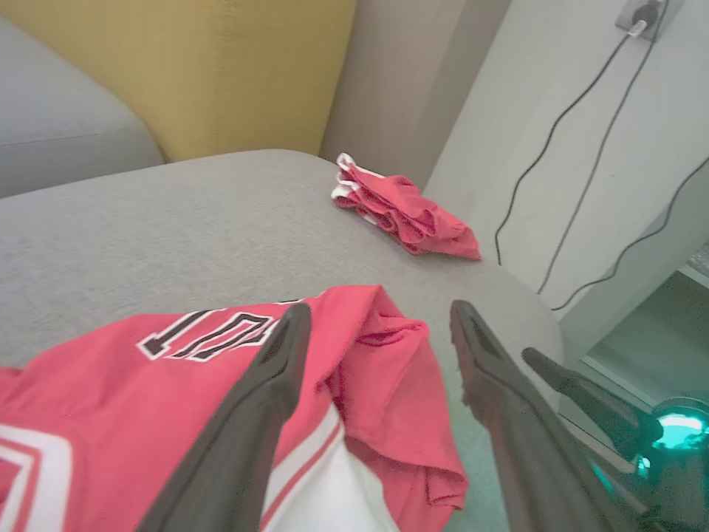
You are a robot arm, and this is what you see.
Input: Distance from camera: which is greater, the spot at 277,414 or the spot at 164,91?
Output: That's the spot at 164,91.
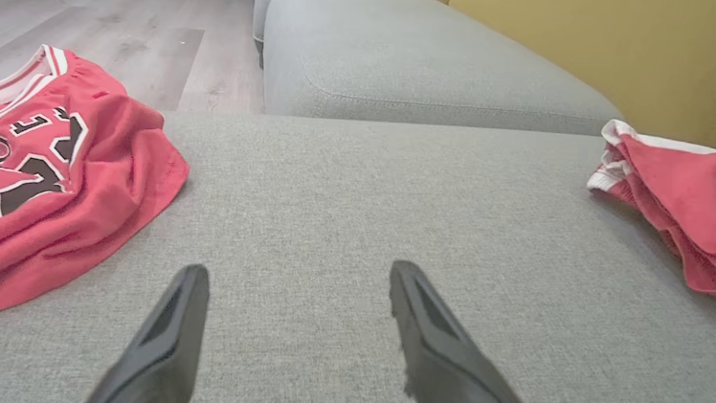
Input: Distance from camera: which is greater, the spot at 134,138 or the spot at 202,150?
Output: That's the spot at 202,150.
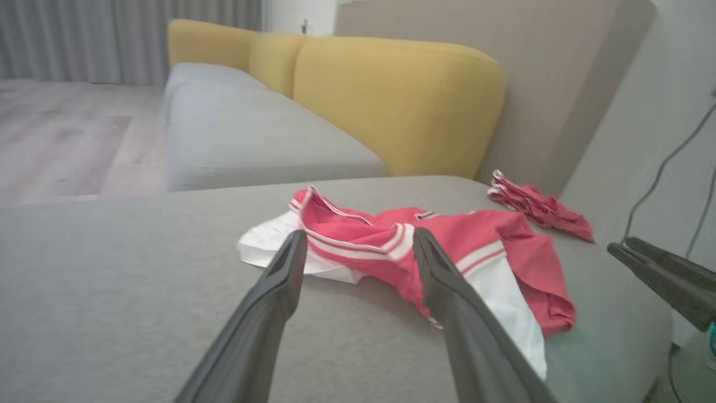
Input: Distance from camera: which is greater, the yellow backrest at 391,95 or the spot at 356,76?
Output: That's the spot at 356,76.
